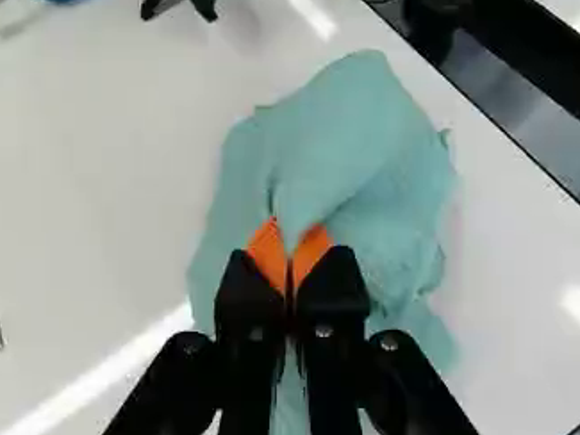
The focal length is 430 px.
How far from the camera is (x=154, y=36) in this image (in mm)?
359

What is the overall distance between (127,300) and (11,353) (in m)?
0.094

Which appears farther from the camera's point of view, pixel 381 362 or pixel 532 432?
pixel 532 432

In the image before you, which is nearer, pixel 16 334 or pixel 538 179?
pixel 538 179

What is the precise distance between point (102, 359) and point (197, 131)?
178 millimetres

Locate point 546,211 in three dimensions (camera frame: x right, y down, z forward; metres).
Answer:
(0.171, -0.005, 0.286)

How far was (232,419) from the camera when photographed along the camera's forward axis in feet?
0.360

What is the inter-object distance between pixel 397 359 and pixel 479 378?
0.184 metres

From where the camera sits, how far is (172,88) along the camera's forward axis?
34.6 cm

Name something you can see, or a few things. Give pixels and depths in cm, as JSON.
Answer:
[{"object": "table", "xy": [109, 127], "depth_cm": 34.7}, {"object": "green towel", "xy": [359, 154], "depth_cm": 18.8}]

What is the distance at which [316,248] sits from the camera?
0.486 feet

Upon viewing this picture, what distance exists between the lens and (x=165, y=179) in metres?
0.331

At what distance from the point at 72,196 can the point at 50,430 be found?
16.4cm

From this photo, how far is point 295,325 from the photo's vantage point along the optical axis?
13.4 cm

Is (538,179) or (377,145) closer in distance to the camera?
(377,145)

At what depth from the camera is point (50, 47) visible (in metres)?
0.375

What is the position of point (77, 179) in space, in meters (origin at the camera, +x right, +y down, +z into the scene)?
(-0.172, -0.032, 0.343)

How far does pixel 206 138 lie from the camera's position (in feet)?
1.088
